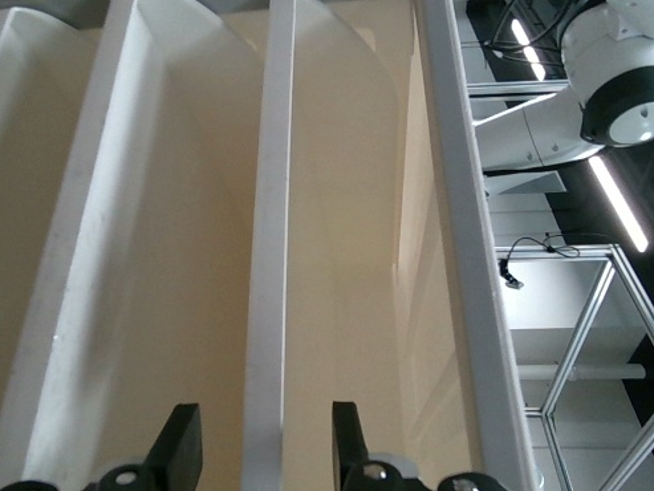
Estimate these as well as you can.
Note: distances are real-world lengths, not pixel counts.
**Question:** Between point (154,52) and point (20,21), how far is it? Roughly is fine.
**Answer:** 67 millimeters.

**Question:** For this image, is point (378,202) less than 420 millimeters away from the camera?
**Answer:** Yes.

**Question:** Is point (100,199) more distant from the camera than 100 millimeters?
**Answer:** Yes.

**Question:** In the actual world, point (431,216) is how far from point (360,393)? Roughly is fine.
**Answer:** 245 millimeters.

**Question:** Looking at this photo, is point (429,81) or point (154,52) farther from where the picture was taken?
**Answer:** Point (154,52).

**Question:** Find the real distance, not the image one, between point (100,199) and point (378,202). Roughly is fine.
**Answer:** 192 millimeters.

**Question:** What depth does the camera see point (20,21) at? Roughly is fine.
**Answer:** 231 millimeters.

